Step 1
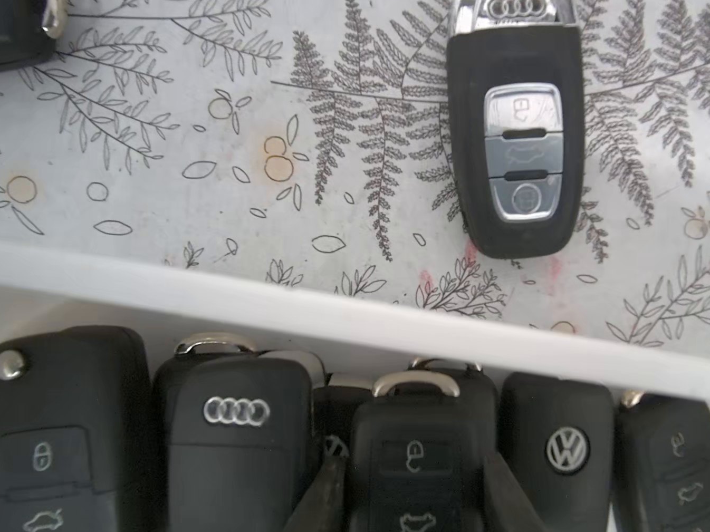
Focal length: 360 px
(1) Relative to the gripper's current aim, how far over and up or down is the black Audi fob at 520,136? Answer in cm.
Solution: 3.2 centimetres to the right and 7.4 centimetres up in the end effector's frame.
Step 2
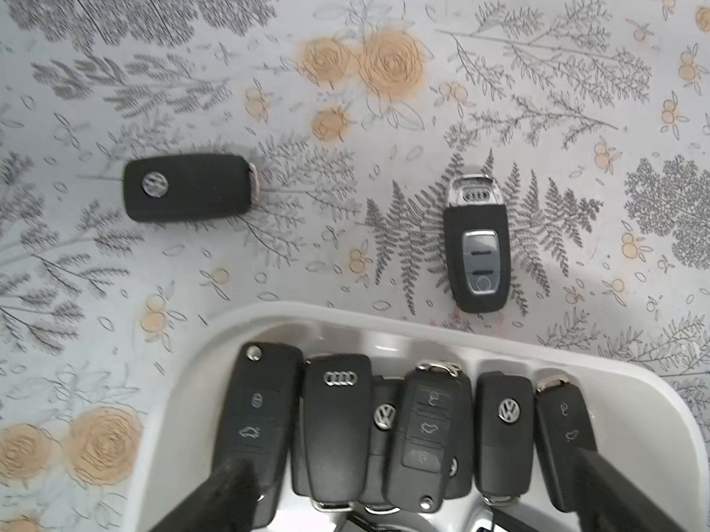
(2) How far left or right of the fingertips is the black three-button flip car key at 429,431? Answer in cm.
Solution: Roughly 1.2 centimetres to the right for the black three-button flip car key at 429,431.
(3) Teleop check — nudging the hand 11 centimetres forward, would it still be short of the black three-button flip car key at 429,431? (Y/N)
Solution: N
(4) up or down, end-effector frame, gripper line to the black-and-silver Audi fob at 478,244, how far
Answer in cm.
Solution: 0.4 centimetres up in the tool frame.
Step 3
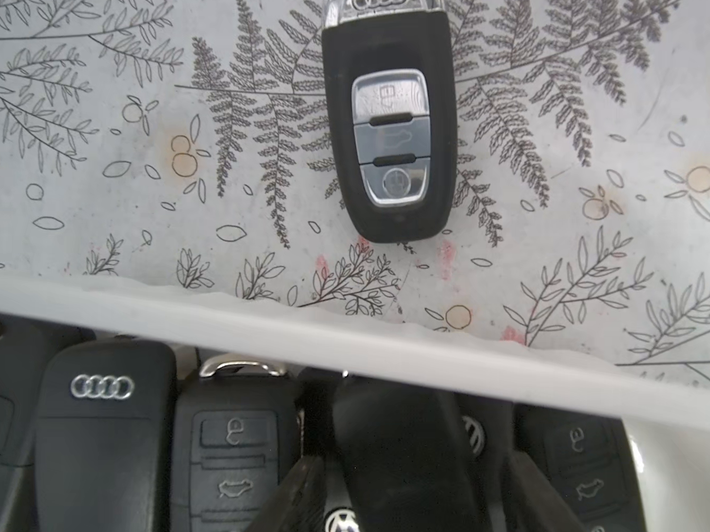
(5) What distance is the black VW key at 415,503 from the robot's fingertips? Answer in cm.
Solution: That's about 1.1 centimetres.
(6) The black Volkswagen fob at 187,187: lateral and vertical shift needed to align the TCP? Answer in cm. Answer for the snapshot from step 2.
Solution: Approximately 12.0 centimetres to the left and 3.7 centimetres up.
